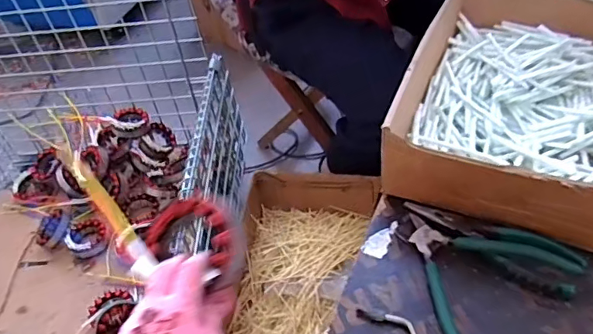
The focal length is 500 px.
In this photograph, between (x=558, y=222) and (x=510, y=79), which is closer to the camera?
(x=558, y=222)

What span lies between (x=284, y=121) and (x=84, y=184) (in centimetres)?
51.6

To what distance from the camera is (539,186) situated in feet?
1.380

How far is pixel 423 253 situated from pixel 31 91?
1.060 metres

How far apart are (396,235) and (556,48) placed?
32.8 cm

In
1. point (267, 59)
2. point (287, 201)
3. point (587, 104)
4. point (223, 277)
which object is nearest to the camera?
point (223, 277)

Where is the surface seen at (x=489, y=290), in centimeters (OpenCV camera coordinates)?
(17.0, 10.8, 43.8)

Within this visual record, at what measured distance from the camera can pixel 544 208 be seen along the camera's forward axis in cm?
44.0

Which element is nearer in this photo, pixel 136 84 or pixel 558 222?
pixel 558 222

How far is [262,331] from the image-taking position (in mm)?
810

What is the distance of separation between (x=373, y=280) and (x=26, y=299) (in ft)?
2.777

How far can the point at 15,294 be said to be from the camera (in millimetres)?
1023

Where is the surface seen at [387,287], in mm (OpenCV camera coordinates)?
(81, 107, 447)

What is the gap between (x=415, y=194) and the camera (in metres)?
0.498

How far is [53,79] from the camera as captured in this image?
44.87 inches

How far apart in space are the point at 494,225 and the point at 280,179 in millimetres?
509

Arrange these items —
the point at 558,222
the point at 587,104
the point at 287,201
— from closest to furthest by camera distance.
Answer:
the point at 558,222 < the point at 587,104 < the point at 287,201

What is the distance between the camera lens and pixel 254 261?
0.893 metres

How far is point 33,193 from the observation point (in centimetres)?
116.7

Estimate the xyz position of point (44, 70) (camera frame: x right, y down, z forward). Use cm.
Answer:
(-56.0, -21.4, 111.2)

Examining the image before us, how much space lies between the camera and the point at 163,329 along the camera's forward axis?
0.347m

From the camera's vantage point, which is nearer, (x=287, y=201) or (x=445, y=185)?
(x=445, y=185)

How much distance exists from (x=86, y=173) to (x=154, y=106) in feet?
0.711
